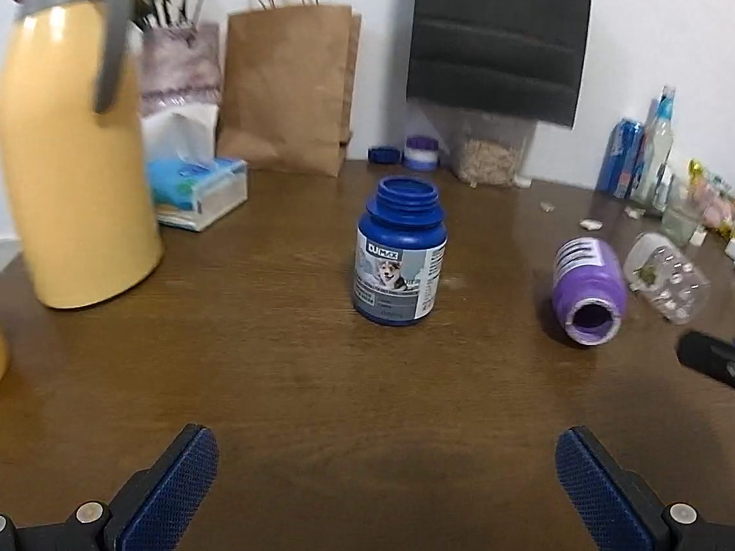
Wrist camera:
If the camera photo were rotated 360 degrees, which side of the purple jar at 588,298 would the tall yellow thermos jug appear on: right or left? left
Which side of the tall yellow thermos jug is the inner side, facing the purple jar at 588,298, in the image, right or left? right
